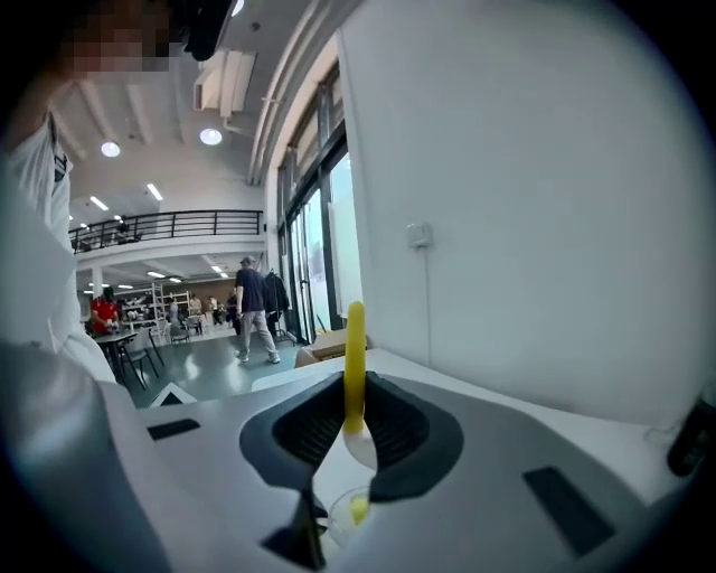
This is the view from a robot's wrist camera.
Depth of the point at (378, 269) from the viewer?
(1) 813 millimetres
(2) 1266 millimetres
Answer:
1
I'm checking: the point at (222, 362) further than 1000 millimetres from the camera?
(1) Yes
(2) No
Answer:
1
If I'm looking through this camera, how far away is the point at (452, 386)?
(1) 235 millimetres
(2) 808 millimetres
(3) 436 millimetres
Answer:
3
Which has the larger depth value, the point at (297, 238) or the point at (431, 200)?
(1) the point at (297, 238)
(2) the point at (431, 200)
Answer:
1
camera to the point at (303, 410) longer than camera to the point at (209, 217)?
(1) Yes
(2) No
Answer:
2
